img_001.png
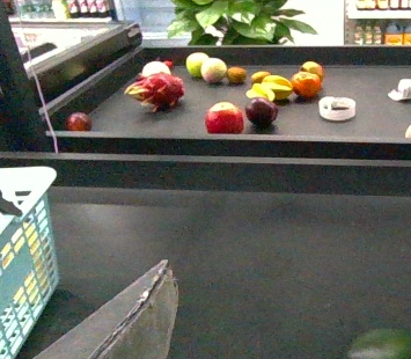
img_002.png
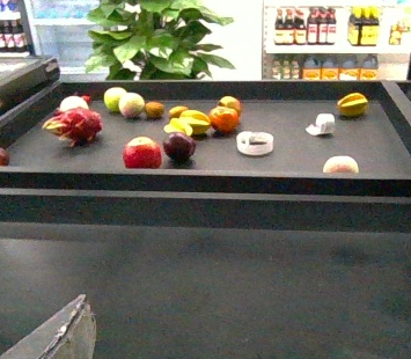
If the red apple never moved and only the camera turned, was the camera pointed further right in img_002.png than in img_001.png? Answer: yes
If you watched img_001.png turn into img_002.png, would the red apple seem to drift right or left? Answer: left
